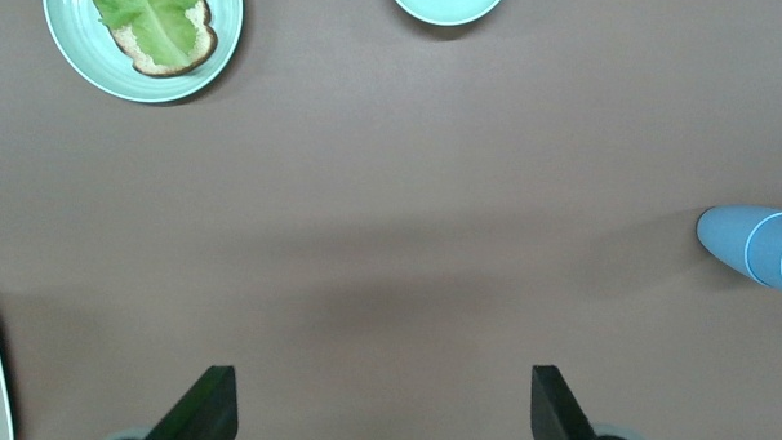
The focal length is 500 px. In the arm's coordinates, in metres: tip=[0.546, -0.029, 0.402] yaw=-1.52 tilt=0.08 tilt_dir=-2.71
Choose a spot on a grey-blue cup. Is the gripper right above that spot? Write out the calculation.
Grey-blue cup: pixel (772, 245)
Where the gripper would land: (397, 183)
Error right in the image ≈ 0.347 m
Error up in the image ≈ -0.048 m
Image right, in the arm's axes = (cos(yaw), sin(yaw)) = (cos(-1.52), sin(-1.52)) = (0.051, -0.999)
Image up, in the arm's axes = (-sin(yaw), cos(yaw)) = (0.999, 0.051)
Move = error right × image right + error up × image up = 0.347 × (0.051, -0.999) + (-0.048) × (0.999, 0.051) = (-0.030, -0.349) m
Target = tip + move = (0.546, -0.029) + (-0.030, -0.349) = (0.516, -0.378) m
Length of the move = √((-0.030)² + (-0.349)²) = 0.350 m
Lined up (within 0.02 m)? 0.350 ≥ 0.02, so no
